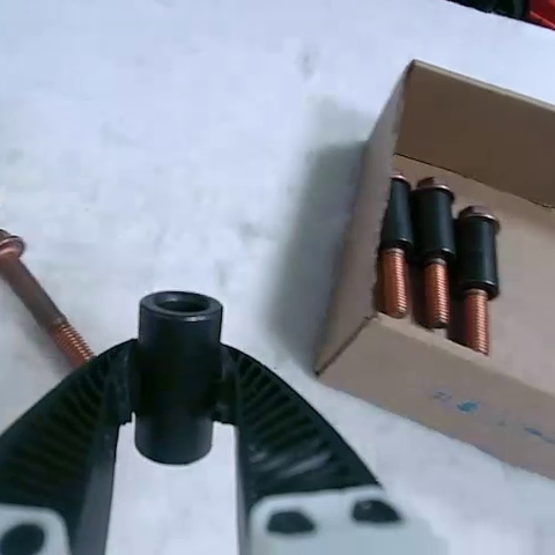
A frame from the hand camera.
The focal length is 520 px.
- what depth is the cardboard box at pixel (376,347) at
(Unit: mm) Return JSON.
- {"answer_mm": 170}
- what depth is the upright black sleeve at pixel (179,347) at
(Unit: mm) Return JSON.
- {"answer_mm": 117}
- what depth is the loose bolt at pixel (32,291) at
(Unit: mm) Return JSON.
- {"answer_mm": 199}
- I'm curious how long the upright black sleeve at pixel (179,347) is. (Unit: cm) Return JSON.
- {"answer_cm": 4}
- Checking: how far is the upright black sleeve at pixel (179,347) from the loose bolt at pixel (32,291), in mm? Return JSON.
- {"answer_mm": 102}
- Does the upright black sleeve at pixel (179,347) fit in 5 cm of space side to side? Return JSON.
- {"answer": true}
